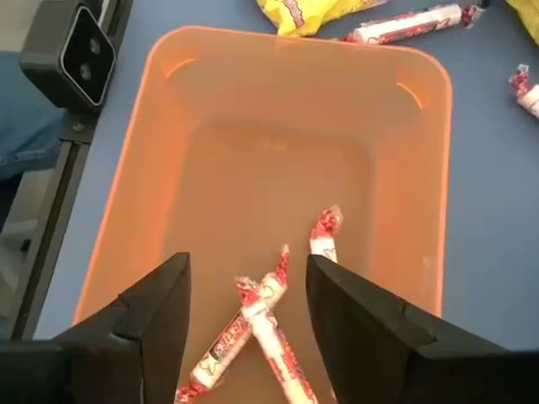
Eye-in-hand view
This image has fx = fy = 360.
To touch the orange bin at 160,168, the robot must shift its gripper 1.6 inches to the left, 0.3 inches up and 3.3 inches forward.
